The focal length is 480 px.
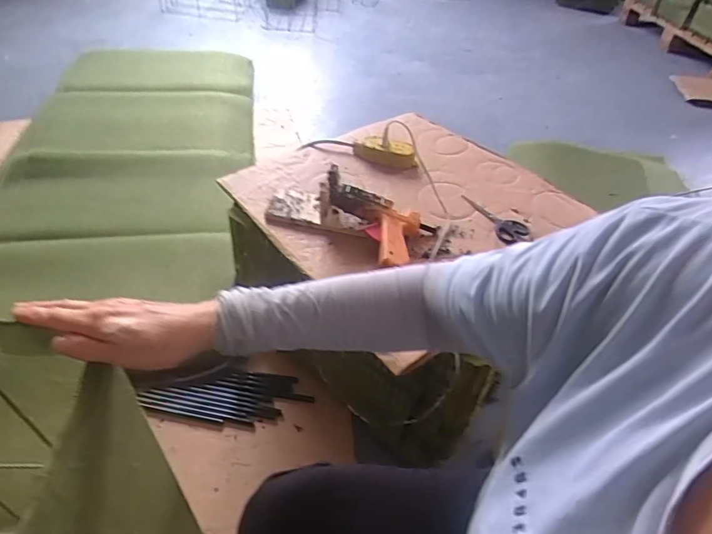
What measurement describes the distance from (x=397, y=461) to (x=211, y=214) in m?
0.777

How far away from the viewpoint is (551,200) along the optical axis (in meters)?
0.963

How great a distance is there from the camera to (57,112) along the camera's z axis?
1603 mm

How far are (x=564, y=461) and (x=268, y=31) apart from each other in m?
2.565

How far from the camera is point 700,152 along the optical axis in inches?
70.77

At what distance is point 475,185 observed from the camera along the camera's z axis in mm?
991

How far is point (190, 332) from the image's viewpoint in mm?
393

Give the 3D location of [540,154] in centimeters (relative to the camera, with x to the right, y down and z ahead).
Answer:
(63.0, -38.6, 163.5)

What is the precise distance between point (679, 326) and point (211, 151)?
1455 millimetres

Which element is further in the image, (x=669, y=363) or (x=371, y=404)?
(x=371, y=404)

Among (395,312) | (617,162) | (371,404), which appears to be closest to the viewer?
(395,312)

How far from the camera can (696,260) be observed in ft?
0.775

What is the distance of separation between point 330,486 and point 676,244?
0.359m

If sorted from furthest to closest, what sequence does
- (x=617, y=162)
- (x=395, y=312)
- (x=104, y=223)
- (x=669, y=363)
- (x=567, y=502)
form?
1. (x=617, y=162)
2. (x=104, y=223)
3. (x=395, y=312)
4. (x=567, y=502)
5. (x=669, y=363)

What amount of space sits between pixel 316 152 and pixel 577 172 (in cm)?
105.1

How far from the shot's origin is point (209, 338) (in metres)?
0.399

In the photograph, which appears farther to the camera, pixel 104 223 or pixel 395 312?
pixel 104 223

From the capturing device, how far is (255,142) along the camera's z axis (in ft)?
5.477

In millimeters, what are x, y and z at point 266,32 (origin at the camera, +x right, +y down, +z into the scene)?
(-454, -1186, 2422)

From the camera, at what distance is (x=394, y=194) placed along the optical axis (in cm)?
97.1

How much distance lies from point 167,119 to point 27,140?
0.473 metres

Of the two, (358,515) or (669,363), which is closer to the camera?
(669,363)

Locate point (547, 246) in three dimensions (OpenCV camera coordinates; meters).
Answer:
(0.135, -0.015, 0.336)
